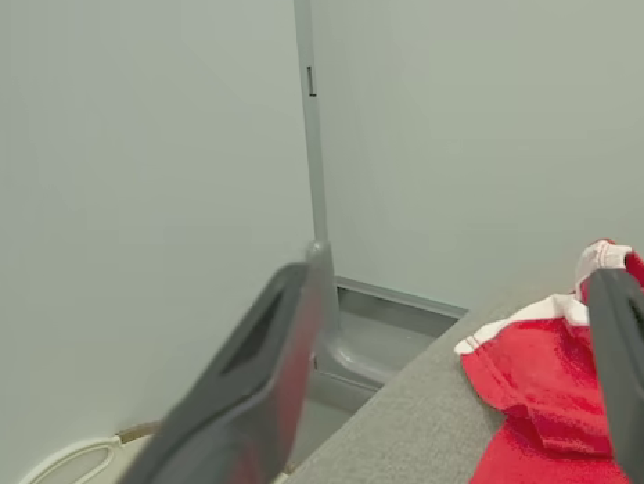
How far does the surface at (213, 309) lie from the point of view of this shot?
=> Around 77.2 centimeters.
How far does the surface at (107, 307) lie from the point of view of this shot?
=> Around 67.0 centimeters.
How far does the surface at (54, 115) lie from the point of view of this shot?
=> Around 59.3 centimeters.
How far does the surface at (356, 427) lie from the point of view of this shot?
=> Around 38.9 centimeters.
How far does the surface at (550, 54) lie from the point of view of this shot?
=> Around 82.0 centimeters.
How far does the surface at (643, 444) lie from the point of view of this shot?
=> Around 7.7 centimeters.
